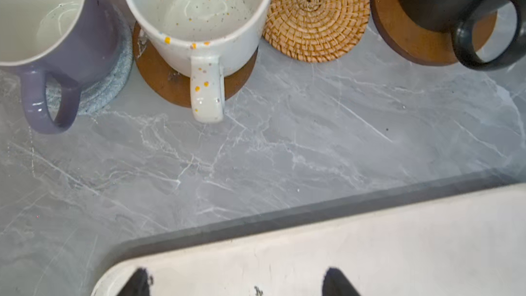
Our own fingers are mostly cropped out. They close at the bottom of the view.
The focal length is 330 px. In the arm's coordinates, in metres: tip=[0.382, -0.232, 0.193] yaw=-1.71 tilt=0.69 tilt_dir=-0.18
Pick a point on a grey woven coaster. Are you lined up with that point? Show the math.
Grey woven coaster: at (107, 90)
Spot straight below the gripper: (232, 219)
Gap right in the picture ≈ -0.108 m
Gap up in the picture ≈ 0.100 m
Picture right, in the arm's axes = (cos(yaw), sin(yaw)) = (cos(-1.71), sin(-1.71)) = (-0.139, -0.990)
Picture up, in the arm's axes = (-sin(yaw), cos(yaw)) = (0.990, -0.139)
Move = gap right × picture right + gap up × picture up = -0.108 × (-0.139, -0.990) + 0.100 × (0.990, -0.139) = (0.114, 0.093) m
New position = tip + move = (0.382, -0.232) + (0.114, 0.093) = (0.496, -0.139) m
Length of the move = √(0.114² + 0.093²) = 0.147 m
Lined up (within 0.02 m)? 0.147 ≥ 0.02, so no
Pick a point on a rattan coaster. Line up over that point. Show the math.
Rattan coaster: at (317, 3)
Spot straight below the gripper: (232, 219)
Gap right in the picture ≈ 0.076 m
Gap up in the picture ≈ 0.176 m
Picture right, in the arm's axes = (cos(yaw), sin(yaw)) = (cos(-1.71), sin(-1.71)) = (-0.139, -0.990)
Picture up, in the arm's axes = (-sin(yaw), cos(yaw)) = (0.990, -0.139)
Move = gap right × picture right + gap up × picture up = 0.076 × (-0.139, -0.990) + 0.176 × (0.990, -0.139) = (0.164, -0.100) m
New position = tip + move = (0.382, -0.232) + (0.164, -0.100) = (0.546, -0.332) m
Length of the move = √(0.164² + (-0.100)²) = 0.192 m
Lined up before moving (within 0.02 m)? 0.192 ≥ 0.02, so no
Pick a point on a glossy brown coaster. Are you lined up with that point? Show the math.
Glossy brown coaster: at (155, 75)
Spot straight below the gripper: (232, 219)
Gap right in the picture ≈ -0.066 m
Gap up in the picture ≈ 0.110 m
Picture right, in the arm's axes = (cos(yaw), sin(yaw)) = (cos(-1.71), sin(-1.71)) = (-0.139, -0.990)
Picture up, in the arm's axes = (-sin(yaw), cos(yaw)) = (0.990, -0.139)
Move = gap right × picture right + gap up × picture up = -0.066 × (-0.139, -0.990) + 0.110 × (0.990, -0.139) = (0.118, 0.050) m
New position = tip + move = (0.382, -0.232) + (0.118, 0.050) = (0.500, -0.182) m
Length of the move = √(0.118² + 0.050²) = 0.128 m
Lined up (within 0.02 m)? 0.128 ≥ 0.02, so no
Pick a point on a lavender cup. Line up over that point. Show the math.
Lavender cup: at (24, 20)
Spot straight below the gripper: (232, 219)
Gap right in the picture ≈ -0.169 m
Gap up in the picture ≈ 0.148 m
Picture right, in the arm's axes = (cos(yaw), sin(yaw)) = (cos(-1.71), sin(-1.71)) = (-0.139, -0.990)
Picture up, in the arm's axes = (-sin(yaw), cos(yaw)) = (0.990, -0.139)
Move = gap right × picture right + gap up × picture up = -0.169 × (-0.139, -0.990) + 0.148 × (0.990, -0.139) = (0.170, 0.147) m
New position = tip + move = (0.382, -0.232) + (0.170, 0.147) = (0.552, -0.085) m
Length of the move = √(0.170² + 0.147²) = 0.225 m
Lined up before moving (within 0.02 m)? 0.225 ≥ 0.02, so no
